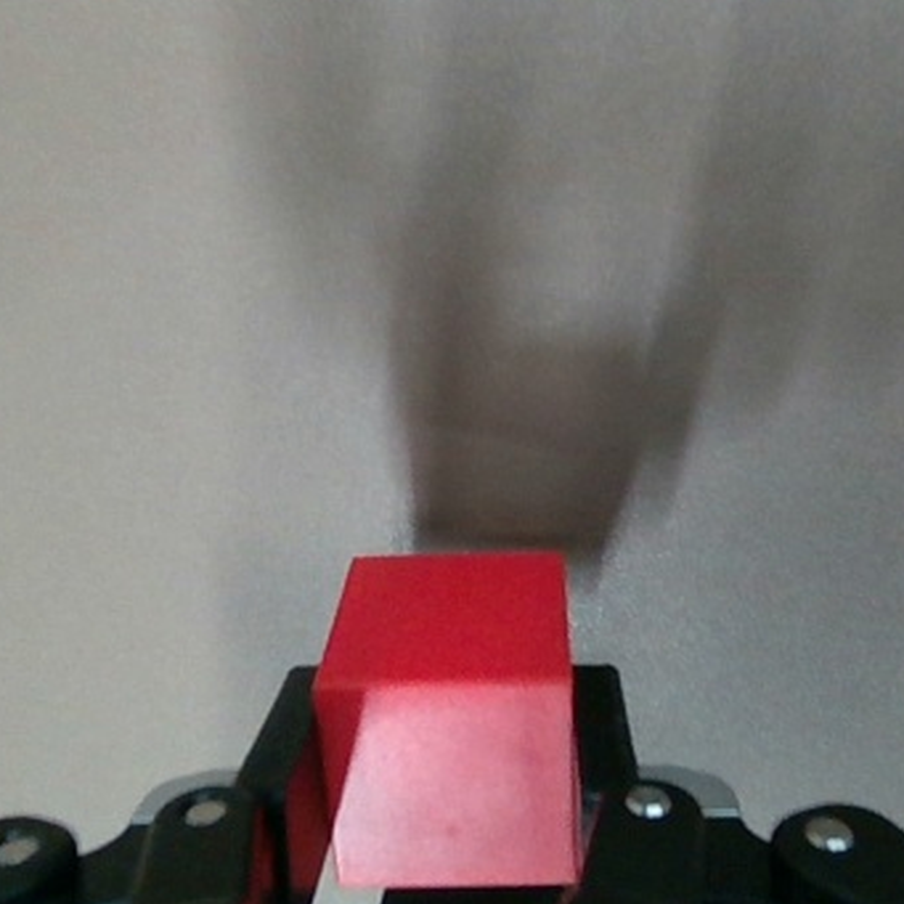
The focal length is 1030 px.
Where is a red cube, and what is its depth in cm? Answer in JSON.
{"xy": [446, 672], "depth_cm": 14.0}
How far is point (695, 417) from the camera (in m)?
0.180
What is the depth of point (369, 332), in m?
0.181
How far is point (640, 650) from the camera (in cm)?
19.9
